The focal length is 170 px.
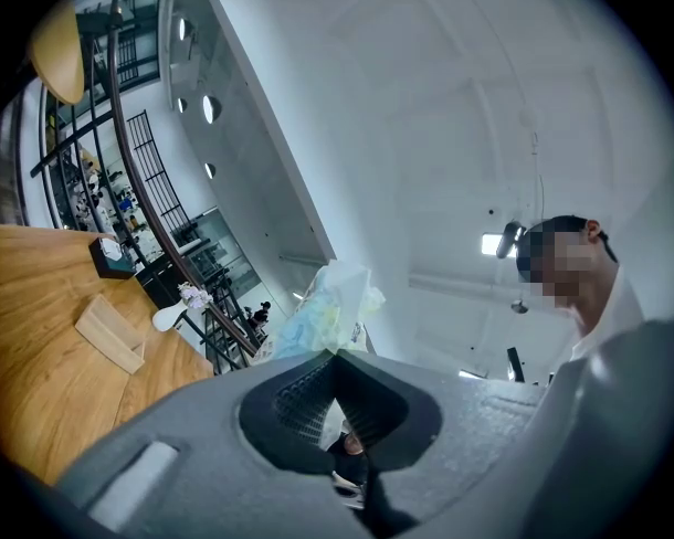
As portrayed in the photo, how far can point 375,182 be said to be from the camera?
2108mm

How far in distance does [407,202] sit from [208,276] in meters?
7.072

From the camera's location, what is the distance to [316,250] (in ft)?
15.695

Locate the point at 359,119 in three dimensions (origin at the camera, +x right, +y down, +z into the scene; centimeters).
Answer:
(30.0, -198.9, 177.5)

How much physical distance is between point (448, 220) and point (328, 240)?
1796mm

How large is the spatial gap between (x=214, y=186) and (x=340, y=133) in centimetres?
538.7

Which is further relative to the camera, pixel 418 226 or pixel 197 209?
pixel 197 209

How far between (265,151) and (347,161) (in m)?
3.149

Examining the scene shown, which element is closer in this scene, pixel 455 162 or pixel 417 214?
pixel 455 162

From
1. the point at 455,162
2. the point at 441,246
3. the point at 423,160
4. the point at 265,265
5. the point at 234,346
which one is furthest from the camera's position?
the point at 265,265

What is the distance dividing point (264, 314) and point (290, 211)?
9.778 ft

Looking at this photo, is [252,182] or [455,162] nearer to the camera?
[455,162]

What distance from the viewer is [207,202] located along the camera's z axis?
4.905 metres

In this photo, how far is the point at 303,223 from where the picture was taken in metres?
4.425

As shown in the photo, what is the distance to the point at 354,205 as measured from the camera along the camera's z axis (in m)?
1.910

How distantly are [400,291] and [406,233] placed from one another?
1.024 metres

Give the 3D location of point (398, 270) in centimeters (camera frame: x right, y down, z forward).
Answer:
(104.3, 0.9, 275.3)

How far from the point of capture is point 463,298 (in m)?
2.455

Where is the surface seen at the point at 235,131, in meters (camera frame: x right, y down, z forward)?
(-2.988, -4.084, 3.671)

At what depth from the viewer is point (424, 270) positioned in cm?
281.9

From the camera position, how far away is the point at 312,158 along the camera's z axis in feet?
4.787

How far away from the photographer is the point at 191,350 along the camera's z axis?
2.554 ft

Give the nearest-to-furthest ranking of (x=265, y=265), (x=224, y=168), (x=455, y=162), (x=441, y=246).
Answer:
(x=455, y=162)
(x=441, y=246)
(x=224, y=168)
(x=265, y=265)
